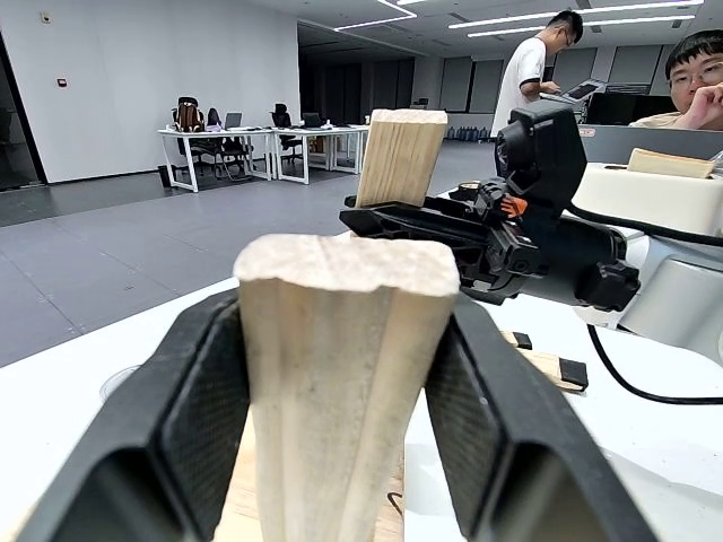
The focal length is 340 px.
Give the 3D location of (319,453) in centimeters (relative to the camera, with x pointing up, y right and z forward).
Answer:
(-4.3, -0.9, 8.6)

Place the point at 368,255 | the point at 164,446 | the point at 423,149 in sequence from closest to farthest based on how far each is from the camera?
the point at 164,446
the point at 368,255
the point at 423,149

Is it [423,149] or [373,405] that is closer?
[373,405]

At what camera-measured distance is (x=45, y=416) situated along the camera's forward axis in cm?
30.8

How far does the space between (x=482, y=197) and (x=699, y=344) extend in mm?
167

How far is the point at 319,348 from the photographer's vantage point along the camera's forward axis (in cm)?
7.0

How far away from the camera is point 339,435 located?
0.08 meters

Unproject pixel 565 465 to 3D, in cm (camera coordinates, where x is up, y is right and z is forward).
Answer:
(-2.6, 3.0, 5.0)

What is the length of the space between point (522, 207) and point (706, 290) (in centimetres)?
13.4

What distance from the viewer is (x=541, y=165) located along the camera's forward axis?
17.8cm

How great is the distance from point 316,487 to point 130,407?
0.06m

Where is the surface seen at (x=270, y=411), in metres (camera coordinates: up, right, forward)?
(-0.030, -0.020, 0.080)

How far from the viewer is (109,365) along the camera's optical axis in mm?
369

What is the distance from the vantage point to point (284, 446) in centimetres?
8.6

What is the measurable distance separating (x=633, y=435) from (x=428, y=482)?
0.651 feet

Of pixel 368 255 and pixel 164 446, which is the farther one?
pixel 368 255

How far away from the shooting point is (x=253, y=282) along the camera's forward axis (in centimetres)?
6.4

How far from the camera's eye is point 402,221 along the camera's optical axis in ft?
0.60

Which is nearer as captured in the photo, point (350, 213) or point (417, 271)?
point (417, 271)

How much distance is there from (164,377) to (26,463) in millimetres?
335

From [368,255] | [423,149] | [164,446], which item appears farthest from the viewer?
[423,149]

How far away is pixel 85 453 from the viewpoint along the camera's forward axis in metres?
0.05
